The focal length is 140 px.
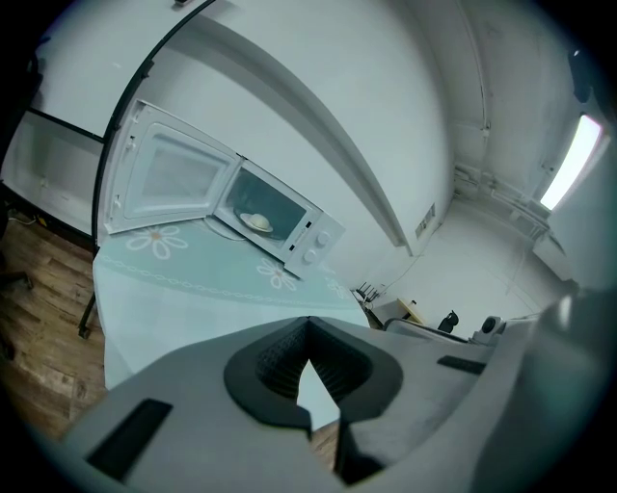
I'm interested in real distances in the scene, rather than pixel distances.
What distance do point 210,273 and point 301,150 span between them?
2.758 feet

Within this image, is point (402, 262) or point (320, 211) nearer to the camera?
point (320, 211)

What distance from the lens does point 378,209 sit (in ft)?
4.642

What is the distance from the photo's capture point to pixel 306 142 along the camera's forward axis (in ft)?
2.560

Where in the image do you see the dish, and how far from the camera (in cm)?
[266,228], 54.9 cm

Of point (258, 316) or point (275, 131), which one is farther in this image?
point (275, 131)

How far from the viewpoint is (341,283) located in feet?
2.758

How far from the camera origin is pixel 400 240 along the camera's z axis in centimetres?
204.1

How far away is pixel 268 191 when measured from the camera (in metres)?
0.481

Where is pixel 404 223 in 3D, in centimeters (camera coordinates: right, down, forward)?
(116.5, -27.6, 156.3)

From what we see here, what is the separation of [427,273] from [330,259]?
2243 mm

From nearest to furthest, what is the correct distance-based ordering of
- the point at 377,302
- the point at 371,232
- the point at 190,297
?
the point at 190,297
the point at 371,232
the point at 377,302

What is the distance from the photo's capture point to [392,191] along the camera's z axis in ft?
3.806

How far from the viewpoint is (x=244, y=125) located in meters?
0.587

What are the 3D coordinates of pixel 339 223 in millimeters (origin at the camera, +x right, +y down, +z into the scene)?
(105, -76, 472)

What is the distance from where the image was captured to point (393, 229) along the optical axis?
1.769 m

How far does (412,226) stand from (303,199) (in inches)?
74.22

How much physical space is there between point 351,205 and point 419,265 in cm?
232.2
